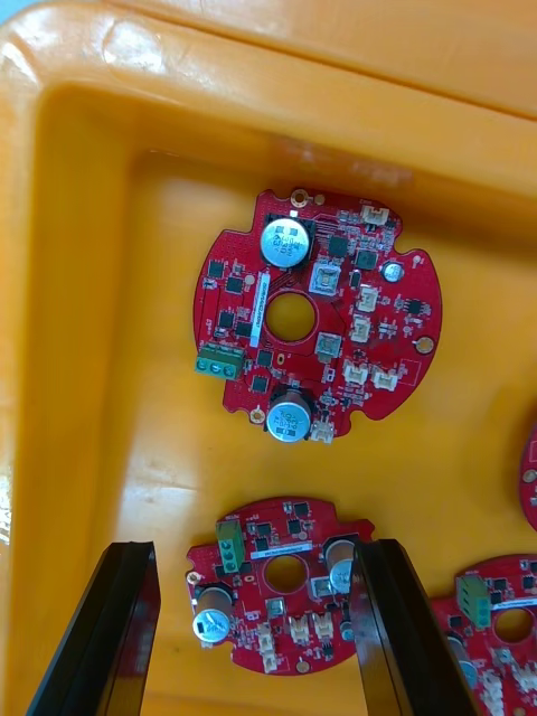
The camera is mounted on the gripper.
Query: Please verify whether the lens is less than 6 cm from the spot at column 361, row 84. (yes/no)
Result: no
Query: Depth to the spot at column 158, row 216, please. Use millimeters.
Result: Its depth is about 162 mm.
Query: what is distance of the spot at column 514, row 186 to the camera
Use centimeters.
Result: 9.8 cm, roughly.
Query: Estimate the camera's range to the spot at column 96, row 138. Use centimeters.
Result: The camera is 11.9 cm from the spot at column 96, row 138.
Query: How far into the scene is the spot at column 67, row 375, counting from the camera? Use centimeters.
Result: Roughly 14.0 cm.
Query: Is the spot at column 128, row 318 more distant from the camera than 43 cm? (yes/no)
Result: no
